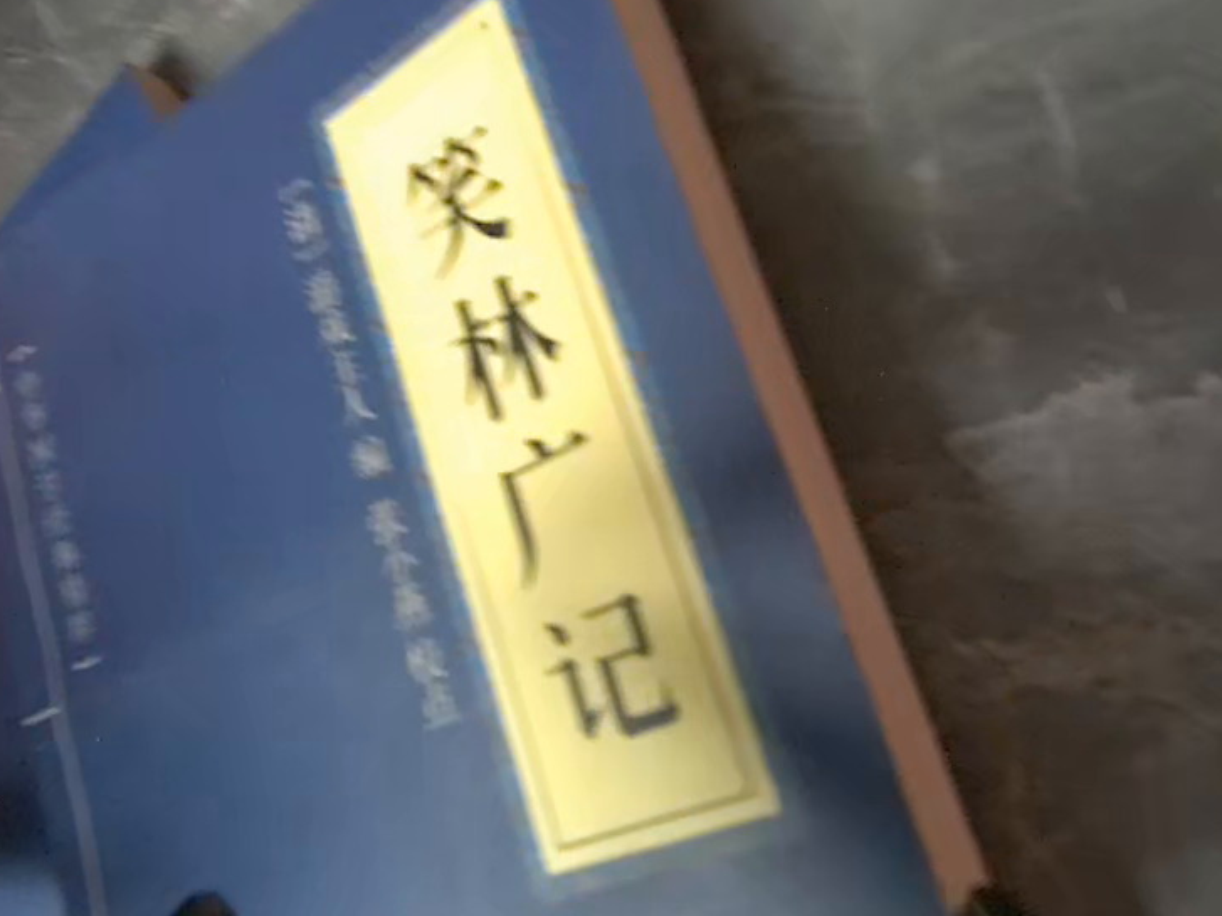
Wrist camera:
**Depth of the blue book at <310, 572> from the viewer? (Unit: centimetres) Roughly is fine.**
roughly 15 cm

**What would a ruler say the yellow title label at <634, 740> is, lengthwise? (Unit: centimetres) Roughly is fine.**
roughly 9 cm

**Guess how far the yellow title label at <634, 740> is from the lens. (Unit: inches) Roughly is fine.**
roughly 5 in

